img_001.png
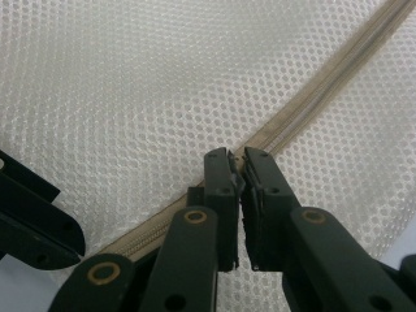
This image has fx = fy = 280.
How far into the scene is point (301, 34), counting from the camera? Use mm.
151 millimeters.
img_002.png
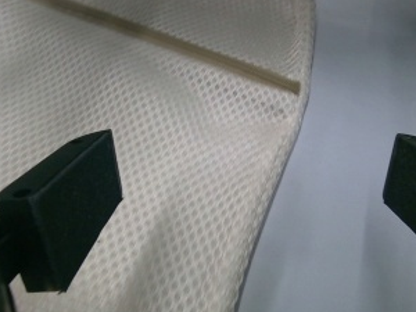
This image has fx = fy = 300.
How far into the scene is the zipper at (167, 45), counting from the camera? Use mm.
176 millimeters.
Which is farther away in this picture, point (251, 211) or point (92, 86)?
Point (92, 86).
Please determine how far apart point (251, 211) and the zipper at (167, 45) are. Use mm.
108 millimeters.
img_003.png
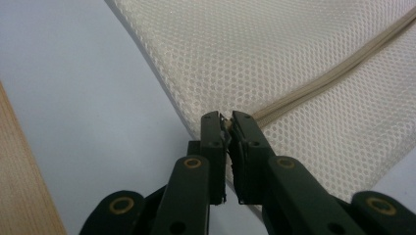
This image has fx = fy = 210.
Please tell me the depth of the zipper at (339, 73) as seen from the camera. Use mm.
153 millimeters.
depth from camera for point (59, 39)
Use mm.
133 millimeters.
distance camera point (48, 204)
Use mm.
104 millimeters.
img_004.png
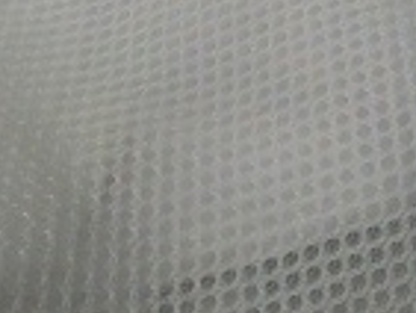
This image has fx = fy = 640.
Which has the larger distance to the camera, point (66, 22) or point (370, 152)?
Point (66, 22).
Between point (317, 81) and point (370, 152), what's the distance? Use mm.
22 millimeters.
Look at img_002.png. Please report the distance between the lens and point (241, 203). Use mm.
136 millimeters.
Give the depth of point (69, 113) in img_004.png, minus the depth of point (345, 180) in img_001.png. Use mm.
25 millimeters.
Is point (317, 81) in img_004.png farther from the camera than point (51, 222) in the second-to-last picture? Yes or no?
Yes.
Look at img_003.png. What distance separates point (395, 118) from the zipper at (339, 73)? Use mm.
47 millimeters.
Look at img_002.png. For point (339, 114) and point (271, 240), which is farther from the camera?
Point (339, 114).
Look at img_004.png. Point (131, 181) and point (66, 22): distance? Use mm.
53 millimeters.
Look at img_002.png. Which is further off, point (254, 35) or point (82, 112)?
Point (254, 35).
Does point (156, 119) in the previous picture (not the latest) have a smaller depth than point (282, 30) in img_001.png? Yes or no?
Yes.
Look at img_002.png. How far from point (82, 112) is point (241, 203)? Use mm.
92 millimeters.
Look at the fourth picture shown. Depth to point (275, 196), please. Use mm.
135 millimeters.
